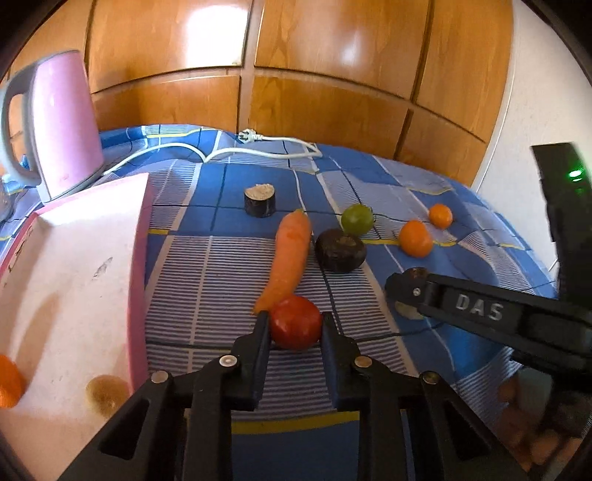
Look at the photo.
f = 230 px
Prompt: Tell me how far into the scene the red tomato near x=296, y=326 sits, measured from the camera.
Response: Somewhere near 10.9cm.

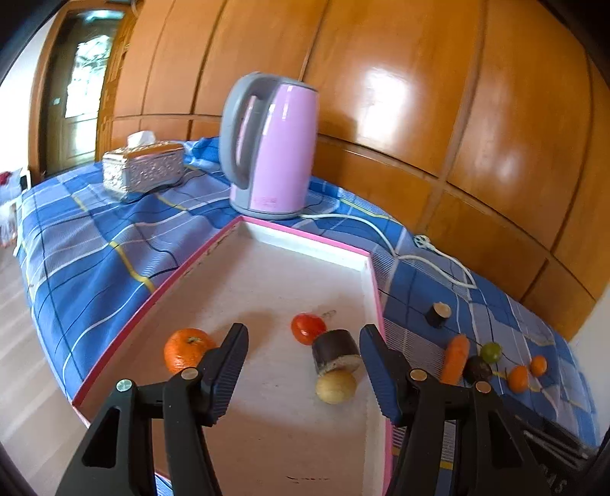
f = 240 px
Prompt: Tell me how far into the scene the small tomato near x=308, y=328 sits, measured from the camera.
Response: Somewhere near 18.7cm.

